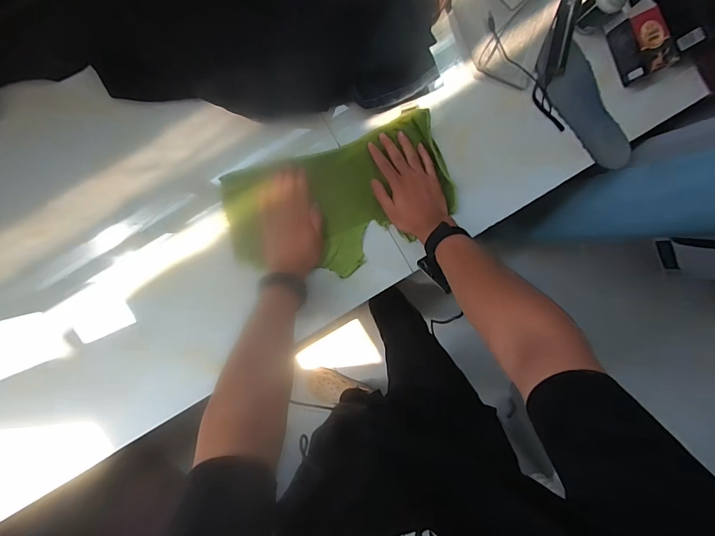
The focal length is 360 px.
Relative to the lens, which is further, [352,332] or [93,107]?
[352,332]

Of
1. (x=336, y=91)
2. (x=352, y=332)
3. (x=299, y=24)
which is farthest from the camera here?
(x=352, y=332)

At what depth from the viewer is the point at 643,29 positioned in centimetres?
54.4

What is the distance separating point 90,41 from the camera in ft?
1.609

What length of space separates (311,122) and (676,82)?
0.600 m

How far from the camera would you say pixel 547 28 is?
1.849 feet

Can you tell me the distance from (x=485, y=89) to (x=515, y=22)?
0.367 feet

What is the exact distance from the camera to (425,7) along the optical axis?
501mm

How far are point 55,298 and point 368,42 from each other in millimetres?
732

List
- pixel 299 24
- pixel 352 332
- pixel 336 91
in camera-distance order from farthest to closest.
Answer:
pixel 352 332
pixel 336 91
pixel 299 24

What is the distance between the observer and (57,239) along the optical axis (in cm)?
57.6

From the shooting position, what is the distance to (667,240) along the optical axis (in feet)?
4.657

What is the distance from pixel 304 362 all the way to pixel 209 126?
1.092 m

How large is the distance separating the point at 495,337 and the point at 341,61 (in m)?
0.433

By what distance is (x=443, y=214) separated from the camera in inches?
21.91

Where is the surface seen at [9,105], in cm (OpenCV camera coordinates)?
(-52.9, -24.6, 51.4)

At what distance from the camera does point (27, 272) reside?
581 millimetres

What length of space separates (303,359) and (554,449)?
1.192 metres

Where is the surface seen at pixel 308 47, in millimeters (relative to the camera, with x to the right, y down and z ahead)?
(-71, -314, 499)

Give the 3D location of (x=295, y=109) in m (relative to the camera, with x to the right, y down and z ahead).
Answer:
(-0.096, -0.244, 0.540)

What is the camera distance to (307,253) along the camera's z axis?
0.532 meters

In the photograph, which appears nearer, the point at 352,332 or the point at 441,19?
the point at 441,19

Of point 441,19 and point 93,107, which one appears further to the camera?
point 441,19
